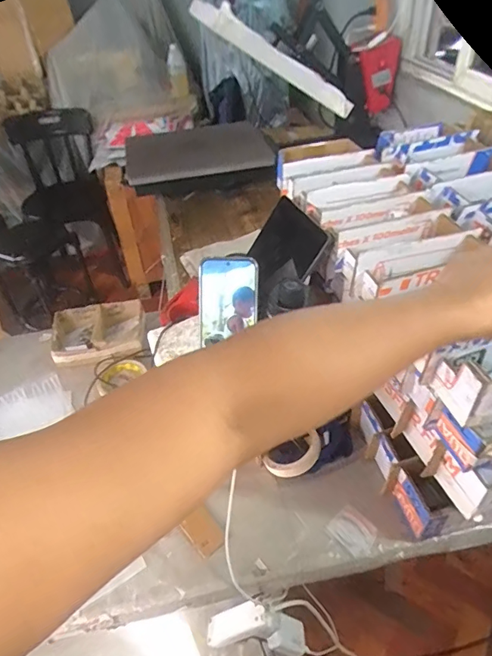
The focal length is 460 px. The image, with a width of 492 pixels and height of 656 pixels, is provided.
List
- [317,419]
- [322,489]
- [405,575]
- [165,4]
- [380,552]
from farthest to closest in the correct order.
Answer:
[165,4]
[405,575]
[322,489]
[380,552]
[317,419]

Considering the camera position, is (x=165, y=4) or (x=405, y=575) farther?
(x=165, y=4)

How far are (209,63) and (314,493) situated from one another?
6.805ft

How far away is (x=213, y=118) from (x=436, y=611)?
224.0cm

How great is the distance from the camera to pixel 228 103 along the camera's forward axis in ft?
6.777

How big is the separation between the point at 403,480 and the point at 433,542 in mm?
101

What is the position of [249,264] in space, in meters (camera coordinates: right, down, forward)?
(0.004, -0.085, 0.618)

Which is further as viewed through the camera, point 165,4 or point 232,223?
point 165,4

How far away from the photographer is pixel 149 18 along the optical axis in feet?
7.607

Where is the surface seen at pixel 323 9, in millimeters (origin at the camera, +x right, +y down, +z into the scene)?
(235, -972, 1413)

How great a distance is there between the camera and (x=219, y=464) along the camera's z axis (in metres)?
0.272

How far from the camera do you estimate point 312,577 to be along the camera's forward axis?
0.629m

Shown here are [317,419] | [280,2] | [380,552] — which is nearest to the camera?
[317,419]

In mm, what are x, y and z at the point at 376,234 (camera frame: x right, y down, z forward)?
(192, -138, 682)

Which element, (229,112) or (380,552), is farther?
(229,112)

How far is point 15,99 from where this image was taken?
2.417 meters

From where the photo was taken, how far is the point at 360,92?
5.093ft

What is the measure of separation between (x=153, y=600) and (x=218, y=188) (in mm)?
1283

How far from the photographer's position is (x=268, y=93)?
6.775 feet

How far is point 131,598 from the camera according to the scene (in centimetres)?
60.3

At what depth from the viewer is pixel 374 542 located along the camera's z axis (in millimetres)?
643

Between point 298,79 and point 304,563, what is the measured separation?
1.375 meters

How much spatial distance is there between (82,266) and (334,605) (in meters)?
2.097
